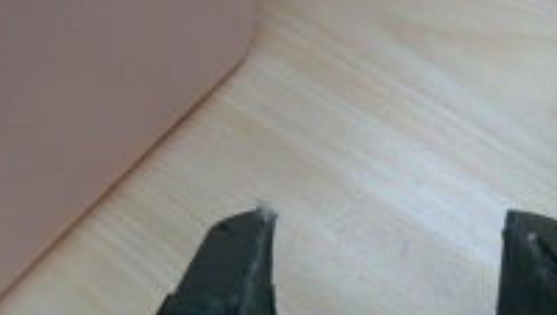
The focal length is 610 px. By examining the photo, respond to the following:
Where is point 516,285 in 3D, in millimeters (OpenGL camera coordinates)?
(38, -20, -91)

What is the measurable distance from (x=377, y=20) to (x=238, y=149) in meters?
0.063

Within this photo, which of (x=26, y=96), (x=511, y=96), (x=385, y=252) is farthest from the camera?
(x=511, y=96)

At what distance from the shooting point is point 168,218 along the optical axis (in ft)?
0.539

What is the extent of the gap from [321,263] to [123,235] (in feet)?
0.174

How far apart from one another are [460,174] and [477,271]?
0.029m

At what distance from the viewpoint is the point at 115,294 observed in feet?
0.506

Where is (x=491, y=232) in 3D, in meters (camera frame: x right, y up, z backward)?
(0.055, -0.019, -0.151)

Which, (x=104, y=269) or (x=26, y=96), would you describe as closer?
(x=26, y=96)

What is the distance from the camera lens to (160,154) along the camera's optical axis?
0.176 metres

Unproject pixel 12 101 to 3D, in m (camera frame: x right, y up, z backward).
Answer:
(-0.053, 0.011, -0.129)

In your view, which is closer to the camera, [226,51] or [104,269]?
[104,269]

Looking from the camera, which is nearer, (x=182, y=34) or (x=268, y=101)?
(x=182, y=34)

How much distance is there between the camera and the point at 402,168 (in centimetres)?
16.4

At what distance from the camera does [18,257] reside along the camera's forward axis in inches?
5.99

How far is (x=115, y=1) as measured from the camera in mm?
138

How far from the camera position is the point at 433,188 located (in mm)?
160

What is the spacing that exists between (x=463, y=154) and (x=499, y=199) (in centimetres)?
1.6

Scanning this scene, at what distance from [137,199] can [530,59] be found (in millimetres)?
122

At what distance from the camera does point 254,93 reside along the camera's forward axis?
0.605ft

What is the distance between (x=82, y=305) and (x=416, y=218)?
0.288 ft

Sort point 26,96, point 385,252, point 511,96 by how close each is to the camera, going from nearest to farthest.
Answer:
point 26,96, point 385,252, point 511,96

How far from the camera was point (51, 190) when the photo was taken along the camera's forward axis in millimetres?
150
